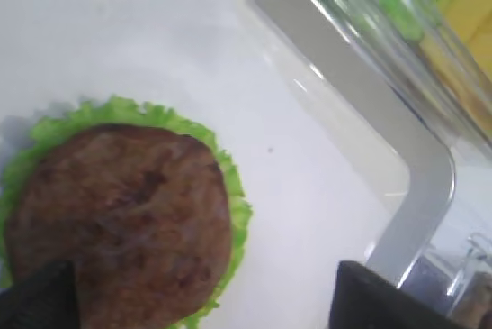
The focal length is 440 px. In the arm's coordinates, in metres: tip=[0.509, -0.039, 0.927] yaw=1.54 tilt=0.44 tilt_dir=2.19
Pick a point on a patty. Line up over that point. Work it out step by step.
Patty: pixel (120, 238)
Where the gripper would land: (161, 254)
Gap right in the picture ≈ -0.015 m
Gap up in the picture ≈ 0.007 m
Picture right, in the arm's axes = (cos(yaw), sin(yaw)) = (cos(1.54), sin(1.54)) = (0.031, 1.000)
Picture up, in the arm's axes = (-sin(yaw), cos(yaw)) = (-1.000, 0.031)
Move = gap right · picture right + gap up · picture up = -0.015 · (0.031, 1.000) + 0.007 · (-1.000, 0.031) = (-0.007, -0.015) m
Target = tip + move = (0.509, -0.039) + (-0.007, -0.015) = (0.502, -0.054) m
Length of the move = √((-0.007)² + (-0.015)²) = 0.017 m
Lined up already (within 0.02 m)? 0.017 < 0.02, so yes
